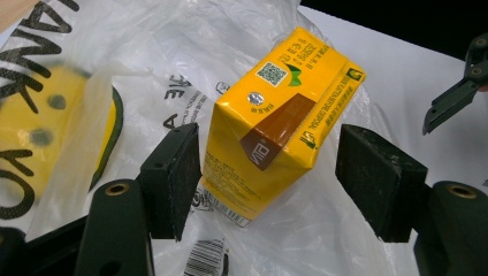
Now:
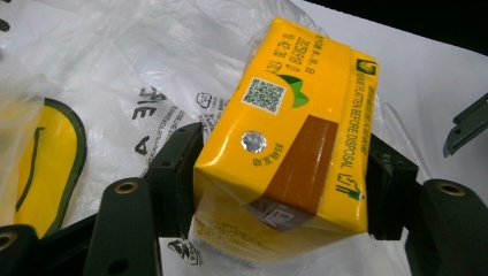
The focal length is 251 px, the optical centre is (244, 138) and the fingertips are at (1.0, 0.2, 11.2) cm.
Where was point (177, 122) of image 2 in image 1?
[201, 104]
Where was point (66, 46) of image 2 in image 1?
[113, 33]
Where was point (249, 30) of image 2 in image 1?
[266, 35]
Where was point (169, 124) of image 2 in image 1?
[195, 105]
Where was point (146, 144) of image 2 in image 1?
[174, 120]
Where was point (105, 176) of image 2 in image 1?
[137, 142]
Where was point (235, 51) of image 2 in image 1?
[252, 50]
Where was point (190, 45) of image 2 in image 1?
[216, 42]
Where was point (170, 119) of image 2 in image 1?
[195, 100]
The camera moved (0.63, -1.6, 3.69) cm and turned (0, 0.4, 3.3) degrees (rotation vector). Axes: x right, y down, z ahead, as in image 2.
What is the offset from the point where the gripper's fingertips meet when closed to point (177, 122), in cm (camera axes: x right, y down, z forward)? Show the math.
Match in image 1: (201, 104)
Lens distortion: small
Corrected for the turn = (201, 104) rotated by (0, -0.4, -3.3) degrees = (197, 107)
Parallax in x = 197 - 177 = 20 px
Pixels from centre = 197 - 244 = -47 px
Depth = (focal length * move right - pixels from centre * move ahead) / parallax = (251 * 0.63 - (-47) * 3.69) / 20 = (158.13 - (-173.43)) / 20 = 331.56 / 20 = 16.6 cm
Right of the camera = (x - centre x) * depth / focal length = (177 - 244) * 16.6 / 251 = -4.4 cm
Down from the camera = (y - centre y) * depth / focal length = (122 - 138) * 16.6 / 251 = -1.1 cm
Offset = (right, down, depth) - fingertips = (-4.4, -1.1, 16.6) - (1.0, 0.2, 11.2) = (-5.4, -1.3, 5.4) cm
Would closing now pinch that exact spot? no
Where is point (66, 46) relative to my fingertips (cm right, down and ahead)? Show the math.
Match in image 1: (113, 33)
Lens distortion: small
Corrected for the turn = (113, 33) rotated by (0, -0.4, -3.3) degrees = (105, 40)
Parallax in x = 105 - 66 = 39 px
Pixels from centre = 105 - 244 = -139 px
Depth = (focal length * move right - pixels from centre * move ahead) / parallax = (251 * 0.63 - (-139) * 3.69) / 39 = (158.13 - (-512.91)) / 39 = 671.04 / 39 = 17.2 cm
Right of the camera ~ -12.4 cm
Down from the camera ~ -6.4 cm
Offset = (right, down, depth) - fingertips = (-12.4, -6.4, 17.2) - (1.0, 0.2, 11.2) = (-13.4, -6.6, 6.0) cm
Would closing now pinch that exact spot? no
